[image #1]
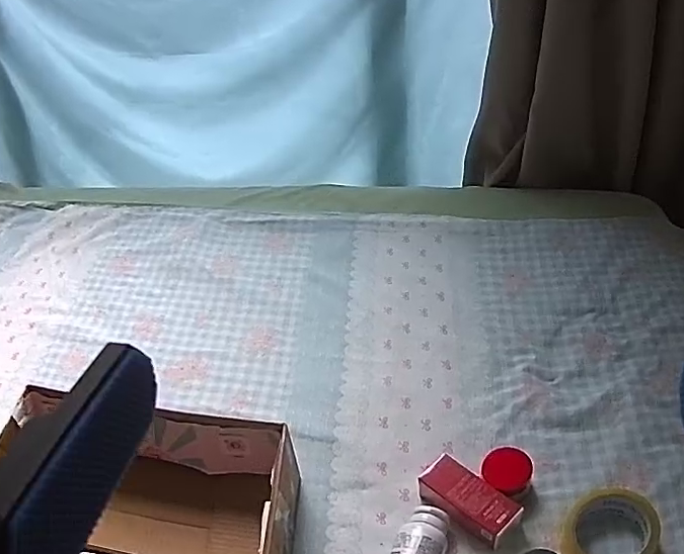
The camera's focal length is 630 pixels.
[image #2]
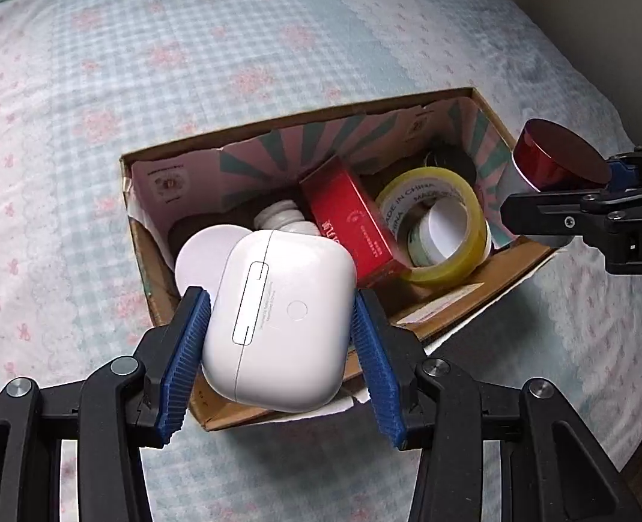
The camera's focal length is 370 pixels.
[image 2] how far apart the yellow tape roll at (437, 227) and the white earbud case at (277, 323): 22.1 cm
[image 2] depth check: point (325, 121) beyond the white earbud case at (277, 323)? yes
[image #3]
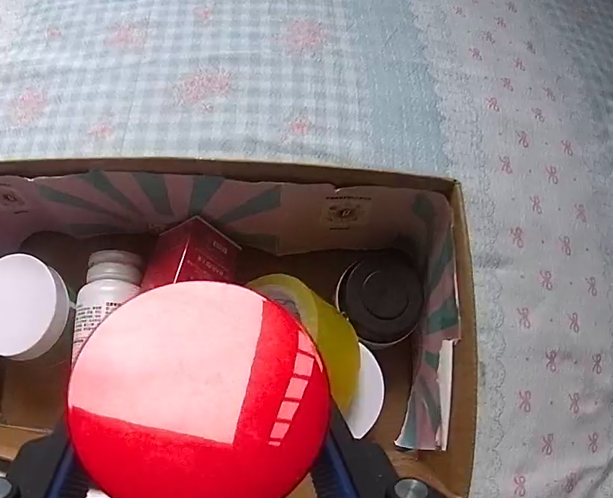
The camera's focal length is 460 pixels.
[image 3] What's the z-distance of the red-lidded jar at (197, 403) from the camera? 8.3 cm
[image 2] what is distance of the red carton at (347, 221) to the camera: 26.6 cm
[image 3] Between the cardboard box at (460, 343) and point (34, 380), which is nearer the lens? the cardboard box at (460, 343)
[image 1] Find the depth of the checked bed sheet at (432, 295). 78.9 cm
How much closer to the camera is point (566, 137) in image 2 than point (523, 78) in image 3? 19.9 cm
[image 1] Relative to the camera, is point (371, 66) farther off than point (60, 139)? no
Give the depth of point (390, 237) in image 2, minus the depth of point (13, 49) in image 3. -8.8 cm
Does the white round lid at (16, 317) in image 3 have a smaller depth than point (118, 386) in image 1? no
